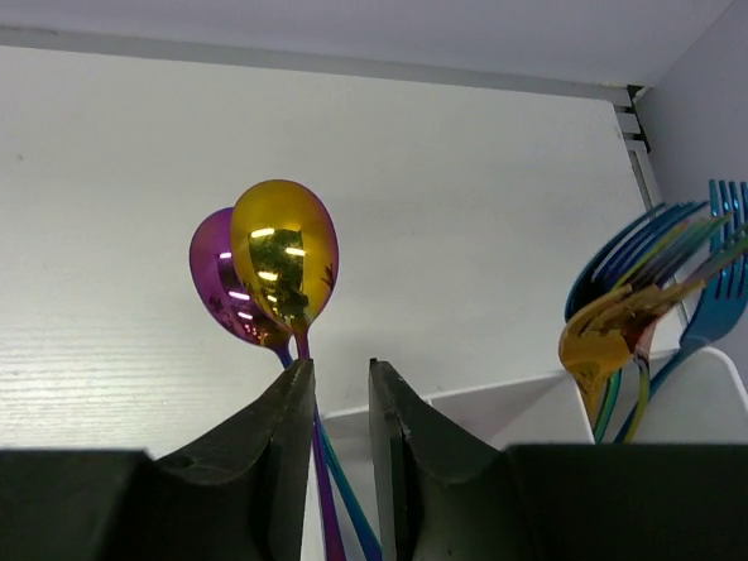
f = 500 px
Operator: Let me know the depth of the white caddy at pixel (495, 398). Measure in m. Format: JSON
Robot: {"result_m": 0.204}
Operator: Which way is the gold spoon at pixel (283, 259) from the gripper, left or right? Format: JSON
Robot: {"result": "left"}
Operator: Which way to the purple spoon at pixel (220, 284) from the tool tip, left or right? Format: JSON
Robot: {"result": "left"}
Operator: The white caddy at pixel (495, 398), left or right of the fingertips, and how much (m)? Format: JSON Use signs: + is left.
Robot: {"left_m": -0.064}
Operator: how much further does the gripper need to advance to be level with the purple spoon at pixel (220, 284)
Measure in m. Format: JSON
Robot: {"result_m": 0.037}
Operator: How far does the hand have to reach forward to get level with the gold spoon at pixel (283, 259) (m)? Format: JSON
Robot: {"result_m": 0.037}
